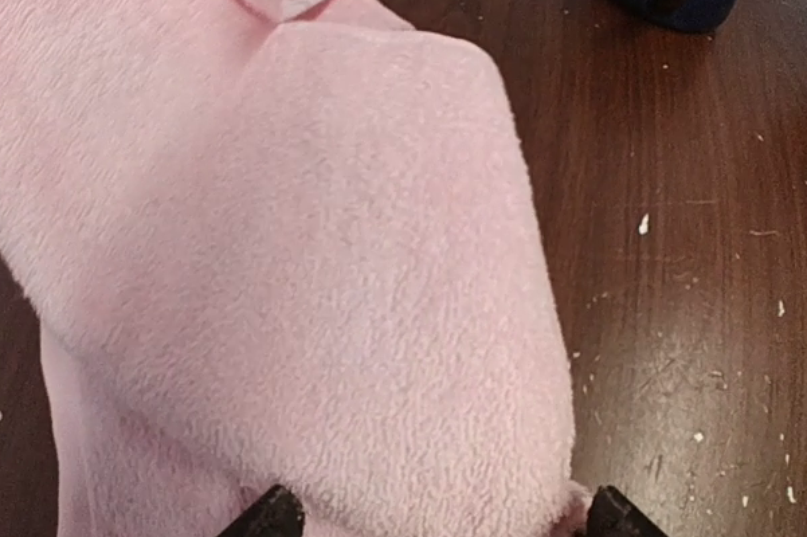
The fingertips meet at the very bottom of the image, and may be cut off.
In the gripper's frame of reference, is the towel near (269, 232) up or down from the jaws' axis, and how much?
0.049 m up
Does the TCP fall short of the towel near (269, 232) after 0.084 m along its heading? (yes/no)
no
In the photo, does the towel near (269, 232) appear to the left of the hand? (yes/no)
yes
